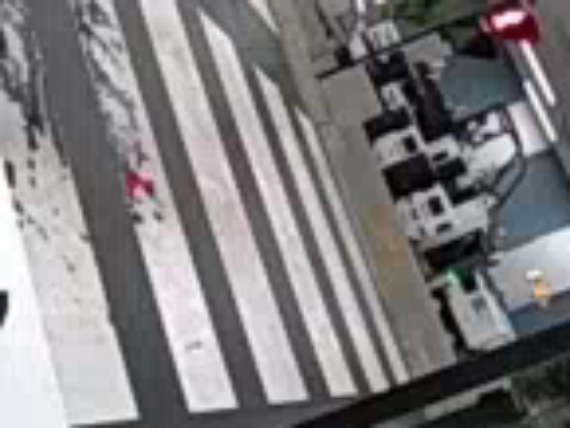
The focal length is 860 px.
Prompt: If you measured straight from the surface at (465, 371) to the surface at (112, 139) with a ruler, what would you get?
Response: ~1.68 m

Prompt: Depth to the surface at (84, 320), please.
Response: ~2.16 m

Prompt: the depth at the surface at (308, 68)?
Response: ~6.90 m

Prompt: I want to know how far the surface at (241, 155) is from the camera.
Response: ~4.29 m

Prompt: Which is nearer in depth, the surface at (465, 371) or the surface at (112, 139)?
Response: the surface at (465, 371)

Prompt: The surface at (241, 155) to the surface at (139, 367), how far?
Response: ~2.08 m

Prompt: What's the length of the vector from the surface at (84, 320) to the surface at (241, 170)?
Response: ~2.09 m

